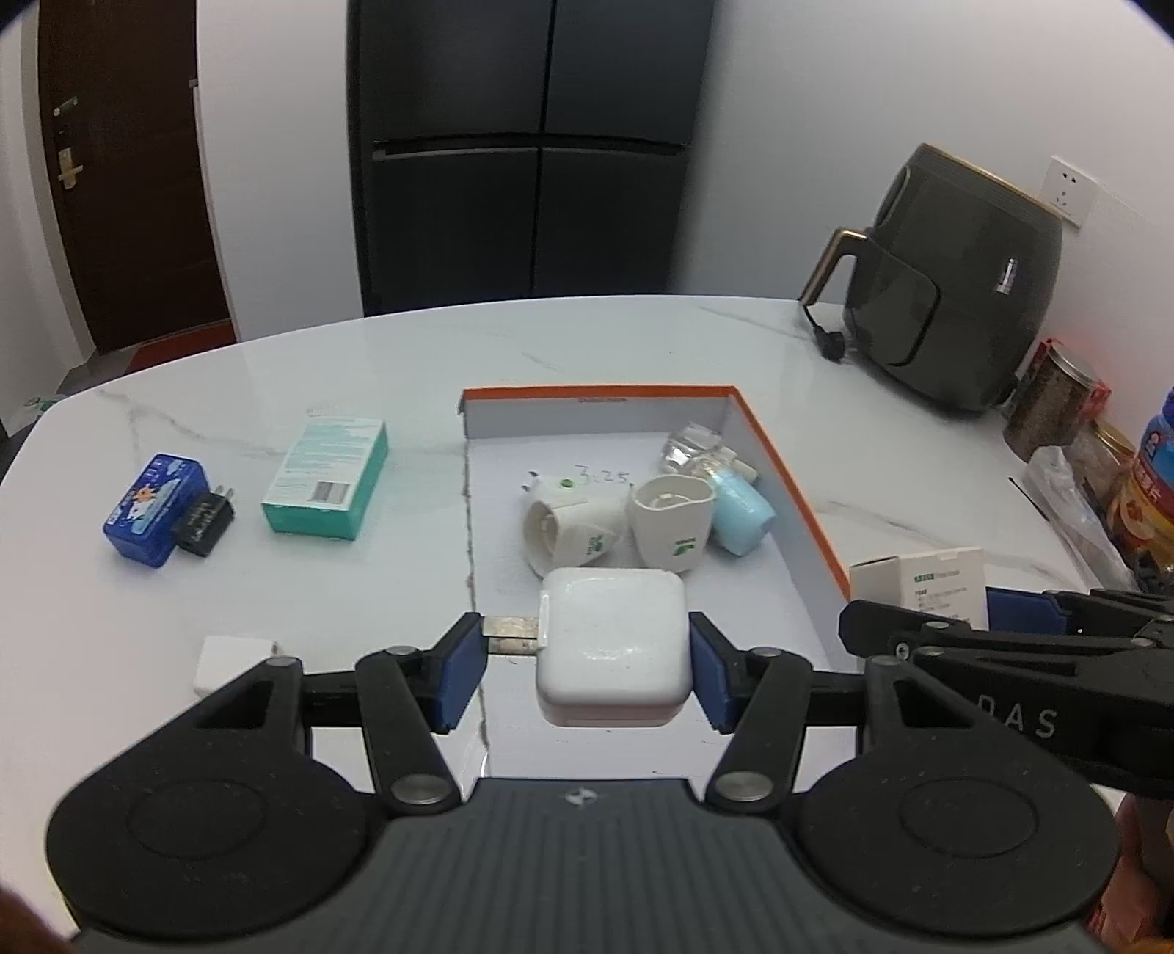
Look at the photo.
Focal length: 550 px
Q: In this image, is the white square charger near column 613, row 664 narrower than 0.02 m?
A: nope
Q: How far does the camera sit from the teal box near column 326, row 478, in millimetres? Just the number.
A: 358
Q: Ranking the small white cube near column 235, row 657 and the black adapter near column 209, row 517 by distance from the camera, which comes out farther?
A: black adapter
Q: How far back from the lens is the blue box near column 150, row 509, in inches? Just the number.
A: 12.4
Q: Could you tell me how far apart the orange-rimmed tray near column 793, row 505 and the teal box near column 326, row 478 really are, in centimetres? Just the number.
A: 33.4
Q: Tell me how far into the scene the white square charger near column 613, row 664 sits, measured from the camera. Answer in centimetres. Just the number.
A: 12.9
